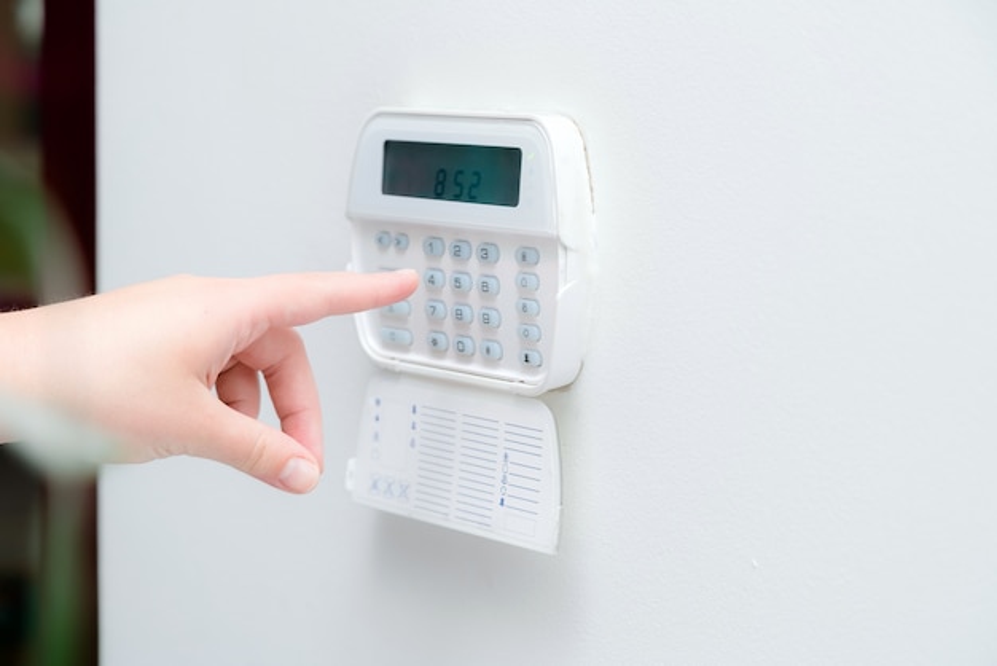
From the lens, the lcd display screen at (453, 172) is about 747 mm away.
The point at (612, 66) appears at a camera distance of 725 mm.
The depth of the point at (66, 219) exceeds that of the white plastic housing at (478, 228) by 199 mm.
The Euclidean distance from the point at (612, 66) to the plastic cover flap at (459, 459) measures 190 mm.
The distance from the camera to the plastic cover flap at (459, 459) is 768 mm.
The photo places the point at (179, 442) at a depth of 682 mm.
